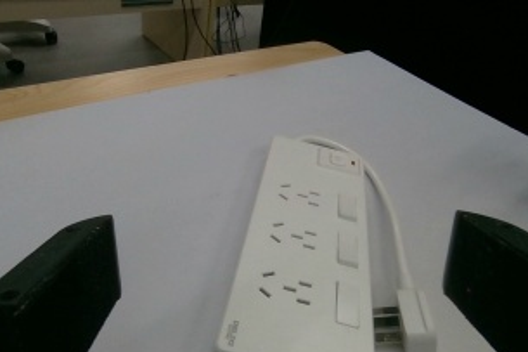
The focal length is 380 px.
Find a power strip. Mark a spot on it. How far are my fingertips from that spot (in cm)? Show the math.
Where the fingertips would meet: at (274, 233), depth ≈ 11.4 cm
Power strip: at (296, 338), depth ≈ 20.3 cm
Forward = object depth - fingertip depth = 20.3 - 11.4 = 8.9 cm
Right of the fingertips ≈ 2.0 cm
Down from the fingertips ≈ 6.3 cm
Total distance = √(forward² + right² + down²) = √(8.9² + 2.0² + 6.3²) = 11.1 cm
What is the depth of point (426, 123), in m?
0.461
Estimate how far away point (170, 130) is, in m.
0.367
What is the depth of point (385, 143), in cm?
41.2
